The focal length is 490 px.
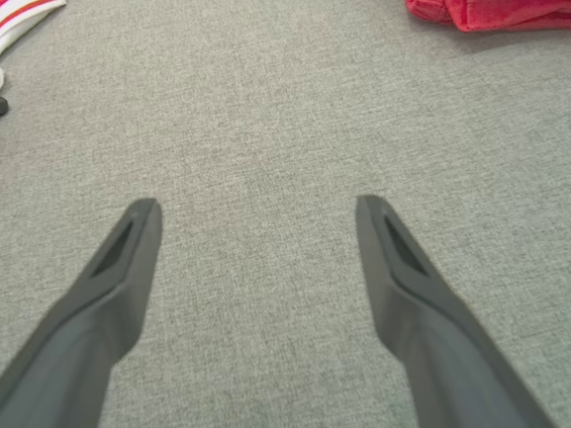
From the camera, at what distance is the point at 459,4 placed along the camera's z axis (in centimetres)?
24.3

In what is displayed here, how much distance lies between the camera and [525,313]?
0.576ft

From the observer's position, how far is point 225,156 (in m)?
0.221

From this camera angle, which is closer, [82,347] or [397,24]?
[82,347]

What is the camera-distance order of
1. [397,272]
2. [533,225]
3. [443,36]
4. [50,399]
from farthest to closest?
[443,36]
[533,225]
[397,272]
[50,399]

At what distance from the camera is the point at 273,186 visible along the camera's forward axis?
21.0cm

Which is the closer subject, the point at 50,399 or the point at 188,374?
the point at 50,399

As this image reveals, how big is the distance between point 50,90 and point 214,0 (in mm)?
124

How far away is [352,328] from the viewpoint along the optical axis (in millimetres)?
176

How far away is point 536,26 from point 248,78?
14.8 cm

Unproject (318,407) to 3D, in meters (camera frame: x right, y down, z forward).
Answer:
(0.010, 0.062, 0.164)

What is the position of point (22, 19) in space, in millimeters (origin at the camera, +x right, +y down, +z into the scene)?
(-182, -134, 311)

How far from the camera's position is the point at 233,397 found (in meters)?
0.167

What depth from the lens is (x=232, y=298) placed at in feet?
0.603

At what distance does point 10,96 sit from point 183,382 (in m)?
0.205

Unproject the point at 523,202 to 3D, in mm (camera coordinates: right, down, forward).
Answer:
(92, -5, 198)

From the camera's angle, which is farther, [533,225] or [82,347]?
[533,225]

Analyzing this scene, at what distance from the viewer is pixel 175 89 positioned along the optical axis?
0.254 meters

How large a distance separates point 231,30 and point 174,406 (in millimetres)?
212

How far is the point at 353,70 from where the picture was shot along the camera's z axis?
0.821 ft

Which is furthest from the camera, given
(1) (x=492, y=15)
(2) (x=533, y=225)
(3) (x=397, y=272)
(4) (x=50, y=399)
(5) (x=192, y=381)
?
(1) (x=492, y=15)

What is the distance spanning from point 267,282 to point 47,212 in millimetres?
106
